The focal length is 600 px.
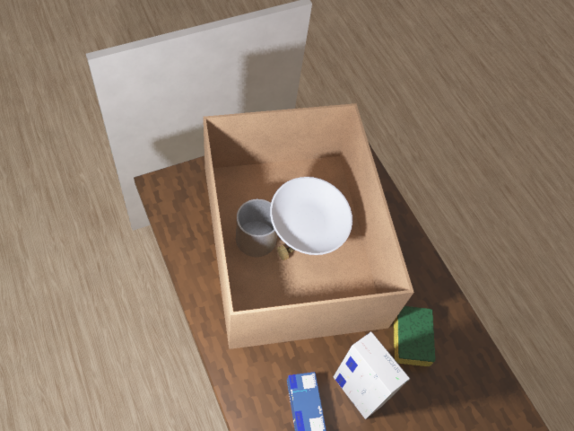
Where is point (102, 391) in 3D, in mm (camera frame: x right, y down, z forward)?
(-515, 493, 1648)

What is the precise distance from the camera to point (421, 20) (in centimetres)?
253.9

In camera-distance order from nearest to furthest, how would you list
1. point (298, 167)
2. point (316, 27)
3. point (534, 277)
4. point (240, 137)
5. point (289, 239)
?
point (289, 239) < point (240, 137) < point (298, 167) < point (534, 277) < point (316, 27)

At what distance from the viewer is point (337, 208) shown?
45.37 inches

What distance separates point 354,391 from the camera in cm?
101.5

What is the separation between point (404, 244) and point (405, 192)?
2.929 ft

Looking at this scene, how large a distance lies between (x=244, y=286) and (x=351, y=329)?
0.704 ft

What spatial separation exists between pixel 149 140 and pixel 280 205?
593 mm

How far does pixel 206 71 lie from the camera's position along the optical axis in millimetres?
1448

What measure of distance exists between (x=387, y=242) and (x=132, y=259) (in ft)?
3.392

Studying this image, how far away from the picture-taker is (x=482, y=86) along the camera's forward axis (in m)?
2.376

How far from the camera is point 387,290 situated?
3.606ft

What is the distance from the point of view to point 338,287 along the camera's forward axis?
1157mm

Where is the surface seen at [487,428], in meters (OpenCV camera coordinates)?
(0.346, 0.368, 1.054)

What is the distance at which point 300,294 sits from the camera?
1.141 meters

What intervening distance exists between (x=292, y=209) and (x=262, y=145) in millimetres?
171

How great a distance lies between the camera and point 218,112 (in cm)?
159.9

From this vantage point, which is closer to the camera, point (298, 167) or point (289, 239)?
point (289, 239)

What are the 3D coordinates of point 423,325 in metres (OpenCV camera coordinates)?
(0.248, 0.200, 1.102)

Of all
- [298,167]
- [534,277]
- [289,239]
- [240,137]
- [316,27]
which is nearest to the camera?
[289,239]

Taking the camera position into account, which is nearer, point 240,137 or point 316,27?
point 240,137

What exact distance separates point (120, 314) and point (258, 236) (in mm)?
841

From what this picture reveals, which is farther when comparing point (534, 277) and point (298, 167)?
point (534, 277)
